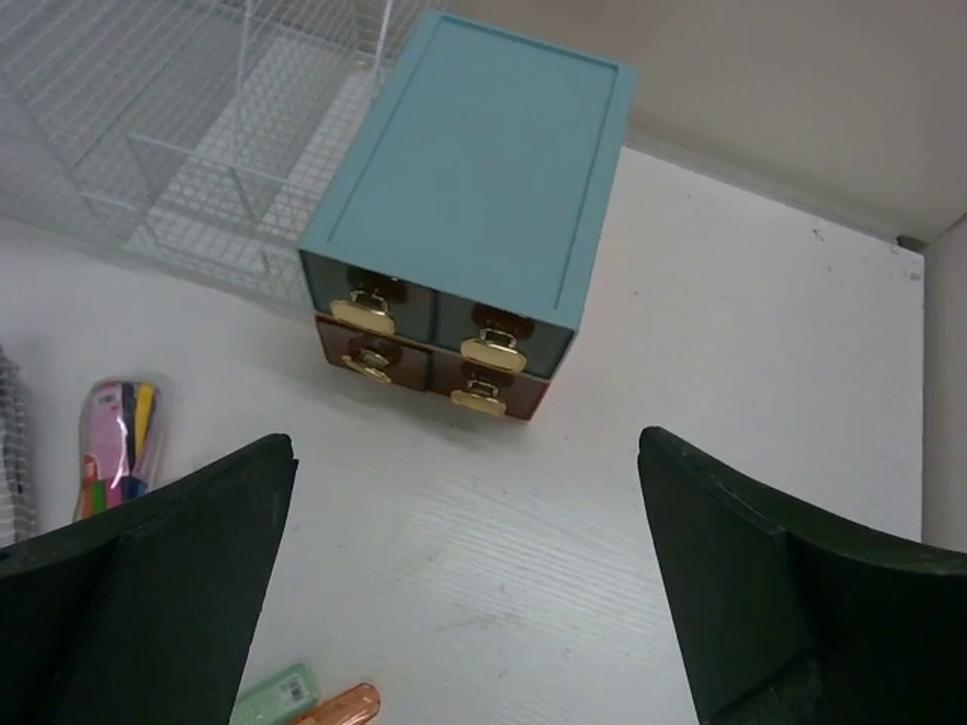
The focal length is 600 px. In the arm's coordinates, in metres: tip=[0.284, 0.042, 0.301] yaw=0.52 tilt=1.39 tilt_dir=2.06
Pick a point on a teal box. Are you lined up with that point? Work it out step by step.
Teal box: at (451, 234)
Spot straight below the gripper: (426, 604)
Error right in the image ≈ 0.002 m
Error up in the image ≈ 0.181 m
Image right, in the arm's axes = (cos(yaw), sin(yaw)) = (cos(0.52), sin(0.52)) = (0.868, 0.497)
Image up, in the arm's axes = (-sin(yaw), cos(yaw)) = (-0.497, 0.868)
Move = error right × image right + error up × image up = 0.002 × (0.868, 0.497) + 0.181 × (-0.497, 0.868) = (-0.088, 0.158) m
New position = tip + move = (0.284, 0.042) + (-0.088, 0.158) = (0.196, 0.200) m
Length of the move = √((-0.088)² + 0.158²) = 0.181 m
Lined up (within 0.02 m)? 0.181 ≥ 0.02, so no
